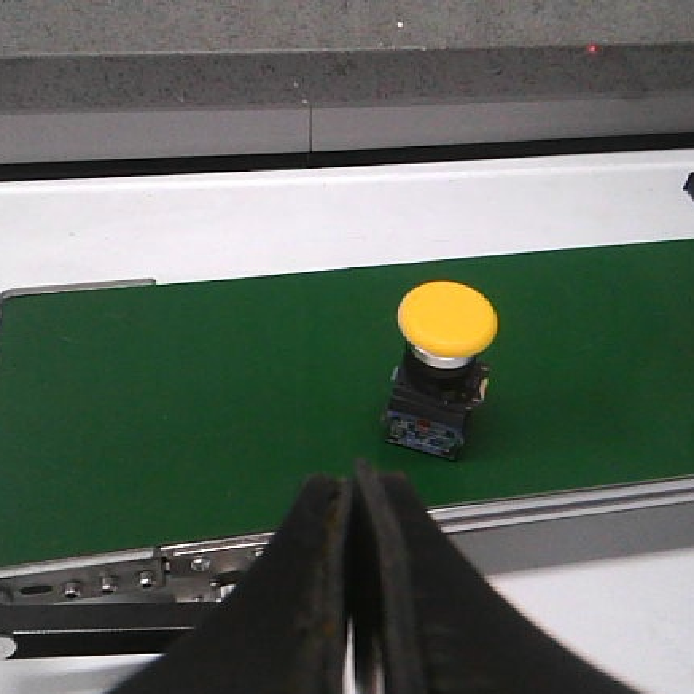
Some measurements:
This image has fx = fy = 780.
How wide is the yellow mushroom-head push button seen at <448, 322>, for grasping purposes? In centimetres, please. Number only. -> 3.7
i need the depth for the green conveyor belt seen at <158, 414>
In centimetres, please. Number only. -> 35.3
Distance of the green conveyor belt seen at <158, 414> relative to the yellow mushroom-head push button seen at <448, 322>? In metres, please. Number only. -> 0.142
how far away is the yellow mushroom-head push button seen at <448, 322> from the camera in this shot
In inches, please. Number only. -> 11.6
